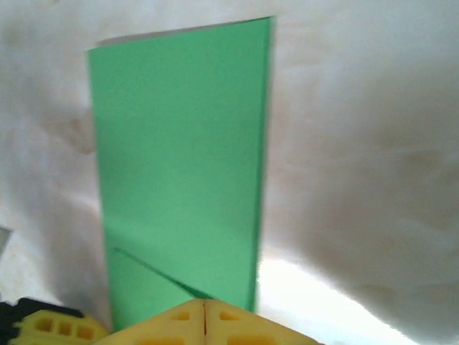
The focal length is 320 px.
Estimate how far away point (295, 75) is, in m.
0.098
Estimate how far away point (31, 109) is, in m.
0.219
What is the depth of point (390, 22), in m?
0.081
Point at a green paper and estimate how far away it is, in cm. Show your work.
Position in the image: (180, 97)
Endpoints: (179, 31), (202, 294)
Span in the image = √((202 − 179)² + (294 − 31)²) = 264 px
Physical span ≈ 11.0 cm
Distance = focal length × physical span / span in the image = 320 × 11.0 / 264 = 13.3 cm
